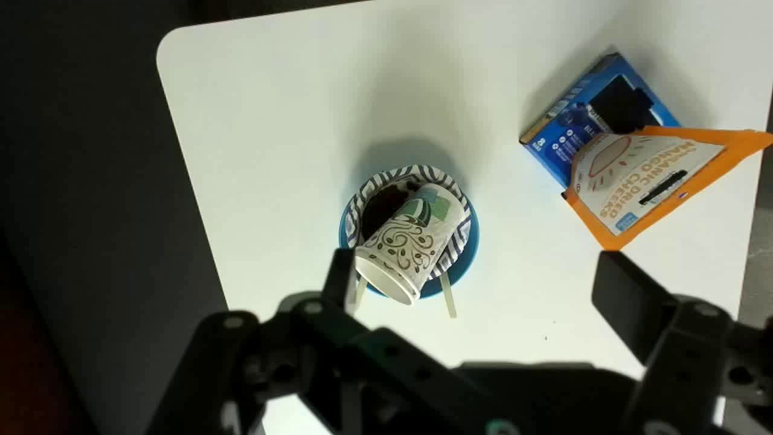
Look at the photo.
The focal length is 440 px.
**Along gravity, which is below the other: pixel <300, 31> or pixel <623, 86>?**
pixel <300, 31>

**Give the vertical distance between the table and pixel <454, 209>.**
10.6 cm

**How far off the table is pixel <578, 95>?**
3.8 cm

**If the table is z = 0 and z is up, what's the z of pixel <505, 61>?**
0.0 cm

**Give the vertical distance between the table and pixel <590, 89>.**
4.0 cm

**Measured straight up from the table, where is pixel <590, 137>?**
4.3 cm

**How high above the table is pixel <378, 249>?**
15.5 cm

